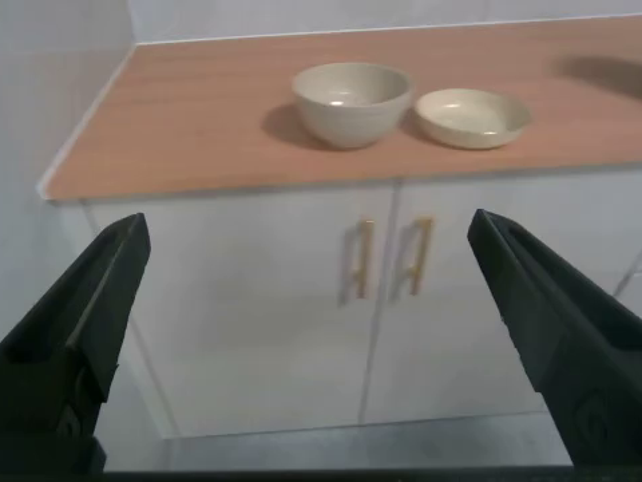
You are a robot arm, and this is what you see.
Can you tell how far point column 18, row 202 is from the camera? A rough figure will do.
Answer: ~43 cm
Can you tell how far point column 403, row 312 is from the camera? A rough figure will do.
Answer: ~73 cm
Can you tell how far point column 289, row 288 is from the camera? A rough figure will do.
Answer: ~65 cm
Can you tell how far point column 199, row 209 is from the camera? A rough figure will do.
Answer: ~53 cm
